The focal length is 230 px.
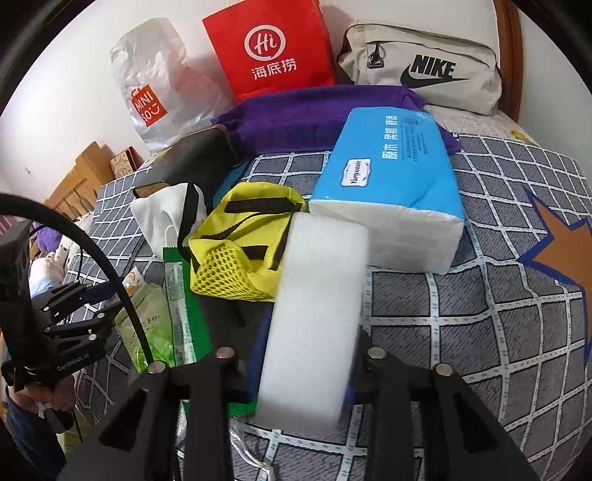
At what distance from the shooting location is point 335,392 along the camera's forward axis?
0.232 feet

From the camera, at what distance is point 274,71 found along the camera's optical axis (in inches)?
13.97

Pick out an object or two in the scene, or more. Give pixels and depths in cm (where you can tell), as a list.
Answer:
- white foam block (315, 318): 8.2 cm
- yellow mesh bag (244, 241)
- blue tissue pack (392, 185): 11.0 cm

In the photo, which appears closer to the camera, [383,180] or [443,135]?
[383,180]

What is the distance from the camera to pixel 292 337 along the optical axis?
80 millimetres

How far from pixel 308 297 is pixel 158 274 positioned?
0.573ft

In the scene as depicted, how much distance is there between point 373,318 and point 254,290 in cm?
7.1

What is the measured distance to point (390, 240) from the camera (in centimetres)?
12.2

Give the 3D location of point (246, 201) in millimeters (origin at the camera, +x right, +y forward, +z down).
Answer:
(-41, 166, -38)

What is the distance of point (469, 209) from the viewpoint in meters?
0.15

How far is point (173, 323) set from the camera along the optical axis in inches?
4.60

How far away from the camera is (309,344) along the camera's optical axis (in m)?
0.08

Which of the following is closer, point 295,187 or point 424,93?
point 295,187

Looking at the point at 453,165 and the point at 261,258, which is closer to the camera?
the point at 261,258

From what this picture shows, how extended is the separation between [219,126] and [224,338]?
9.76 inches

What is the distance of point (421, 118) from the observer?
15.5 centimetres

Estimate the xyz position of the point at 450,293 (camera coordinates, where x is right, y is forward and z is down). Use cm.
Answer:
(9.4, 11.9, 2.6)

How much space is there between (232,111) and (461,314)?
477 mm
